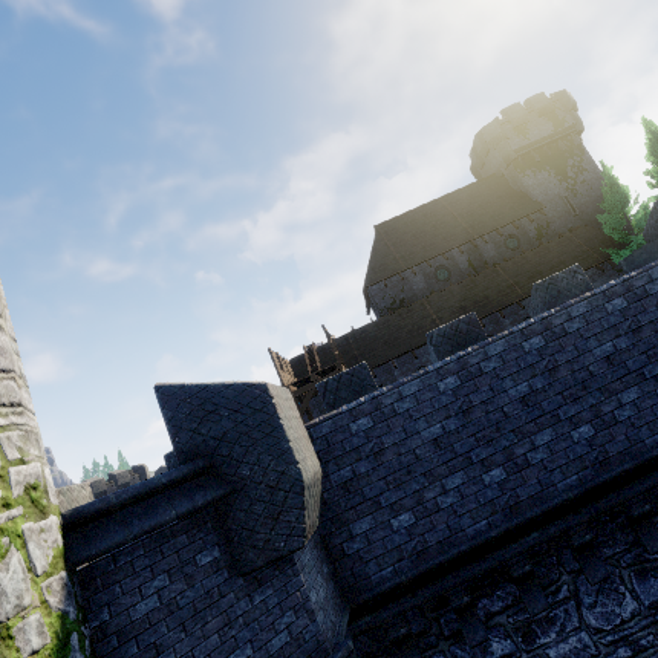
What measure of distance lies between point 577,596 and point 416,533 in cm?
262

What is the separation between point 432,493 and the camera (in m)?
7.44

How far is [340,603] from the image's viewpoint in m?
7.06

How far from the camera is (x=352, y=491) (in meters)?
7.58

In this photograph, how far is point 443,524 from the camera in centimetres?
735

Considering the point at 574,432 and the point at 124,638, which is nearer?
the point at 124,638

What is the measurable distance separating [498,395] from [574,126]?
38295mm

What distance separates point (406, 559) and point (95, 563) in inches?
168

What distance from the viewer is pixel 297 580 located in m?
5.82

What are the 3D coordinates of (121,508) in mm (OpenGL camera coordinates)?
(-1970, -1709, -5087)

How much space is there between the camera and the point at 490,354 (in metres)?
7.67

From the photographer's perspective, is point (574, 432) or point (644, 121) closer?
point (574, 432)

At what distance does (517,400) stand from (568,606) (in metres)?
3.09

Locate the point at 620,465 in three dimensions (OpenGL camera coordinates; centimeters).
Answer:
(435, -201, -713)

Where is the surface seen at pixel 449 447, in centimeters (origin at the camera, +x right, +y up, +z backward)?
(187, -178, -751)

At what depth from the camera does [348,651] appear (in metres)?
5.77

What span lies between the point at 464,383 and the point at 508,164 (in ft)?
117

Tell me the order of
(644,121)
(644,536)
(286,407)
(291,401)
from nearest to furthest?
(286,407)
(291,401)
(644,536)
(644,121)

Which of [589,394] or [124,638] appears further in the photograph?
[589,394]

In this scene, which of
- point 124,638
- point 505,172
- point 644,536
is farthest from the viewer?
point 505,172

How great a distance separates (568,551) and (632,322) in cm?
369

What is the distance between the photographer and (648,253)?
11184mm

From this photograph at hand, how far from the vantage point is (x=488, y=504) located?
7309mm
